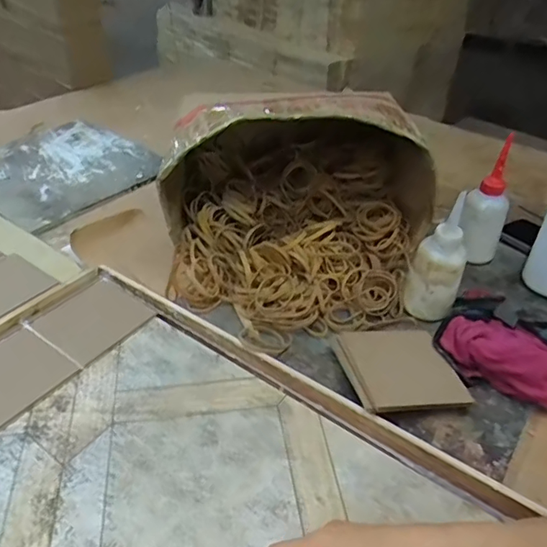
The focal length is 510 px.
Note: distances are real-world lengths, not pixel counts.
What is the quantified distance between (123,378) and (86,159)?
1.683 ft

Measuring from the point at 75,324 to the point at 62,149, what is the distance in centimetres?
45.7

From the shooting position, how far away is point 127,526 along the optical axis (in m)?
0.41

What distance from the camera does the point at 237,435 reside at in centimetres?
47.9

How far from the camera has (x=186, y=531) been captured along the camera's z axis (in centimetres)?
41.0

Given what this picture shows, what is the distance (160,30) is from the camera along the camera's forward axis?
197.0 cm

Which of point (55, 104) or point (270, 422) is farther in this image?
point (55, 104)

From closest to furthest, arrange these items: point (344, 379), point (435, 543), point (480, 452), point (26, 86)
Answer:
1. point (435, 543)
2. point (480, 452)
3. point (344, 379)
4. point (26, 86)

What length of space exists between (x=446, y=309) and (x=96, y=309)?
16.21 inches

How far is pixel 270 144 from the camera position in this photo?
757mm

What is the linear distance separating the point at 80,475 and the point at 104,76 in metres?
1.00

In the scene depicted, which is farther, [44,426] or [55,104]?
[55,104]

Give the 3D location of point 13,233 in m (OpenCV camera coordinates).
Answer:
(-0.367, -0.056, 0.715)

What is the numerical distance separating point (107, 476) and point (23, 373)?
8.18 inches

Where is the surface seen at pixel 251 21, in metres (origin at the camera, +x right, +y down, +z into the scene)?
(-0.081, -0.934, 1.879)

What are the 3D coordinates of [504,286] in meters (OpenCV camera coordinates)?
(0.300, 0.016, 0.659)

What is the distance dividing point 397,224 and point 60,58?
0.91 meters

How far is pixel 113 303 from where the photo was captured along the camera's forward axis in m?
0.62

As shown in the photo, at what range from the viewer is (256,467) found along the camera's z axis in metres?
0.46

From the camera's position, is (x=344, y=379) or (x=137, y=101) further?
(x=137, y=101)

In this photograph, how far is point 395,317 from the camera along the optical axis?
0.61 meters

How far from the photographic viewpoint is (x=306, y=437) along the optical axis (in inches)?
18.95

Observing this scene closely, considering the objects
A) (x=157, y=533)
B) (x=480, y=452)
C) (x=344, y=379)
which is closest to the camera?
(x=157, y=533)
